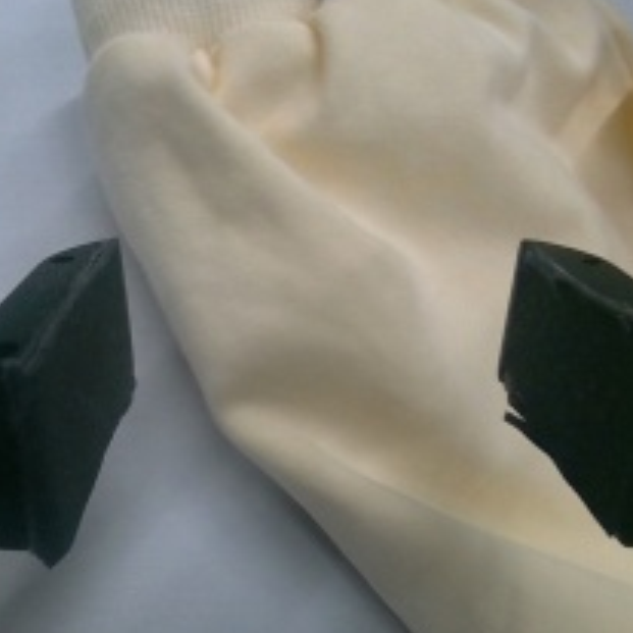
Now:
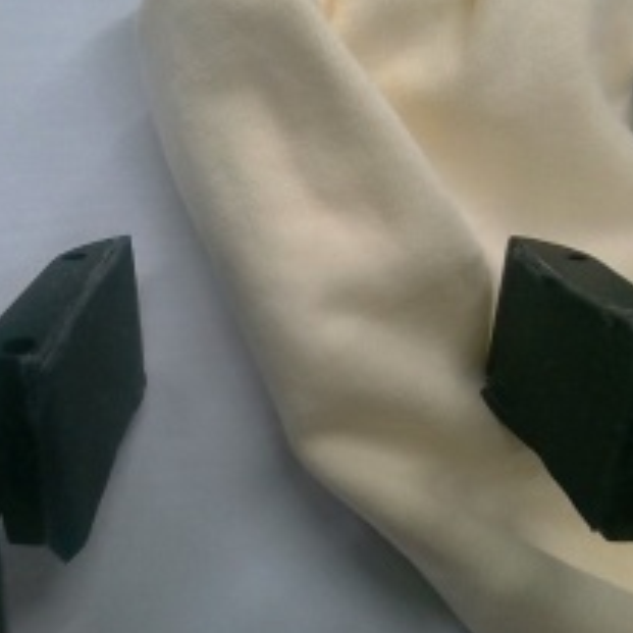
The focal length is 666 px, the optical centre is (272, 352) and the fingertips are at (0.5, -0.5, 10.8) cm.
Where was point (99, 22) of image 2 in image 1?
[49, 104]
